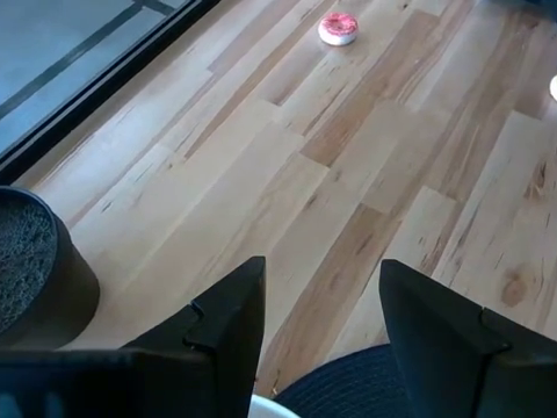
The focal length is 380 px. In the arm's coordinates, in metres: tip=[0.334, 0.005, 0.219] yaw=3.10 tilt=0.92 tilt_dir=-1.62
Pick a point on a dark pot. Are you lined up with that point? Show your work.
Dark pot: pixel (52, 321)
Where the gripper would land, going straight down: (307, 388)
Gap right in the picture ≈ -0.180 m
Gap up in the picture ≈ 0.035 m
Picture right, in the arm's axes = (cos(yaw), sin(yaw)) = (cos(3.10), sin(3.10)) = (-0.999, 0.042)
Picture up, in the arm's axes = (-sin(yaw), cos(yaw)) = (-0.042, -0.999)
Move = gap right × picture right + gap up × picture up = -0.180 × (-0.999, 0.042) + 0.035 × (-0.042, -0.999) = (0.178, -0.043) m
Goal = tip + move = (0.334, 0.005) + (0.178, -0.043) = (0.512, -0.038) m
Length of the move = √(0.178² + (-0.043)²) = 0.183 m
Lined up (within 0.02 m)? 0.183 ≥ 0.02, so no
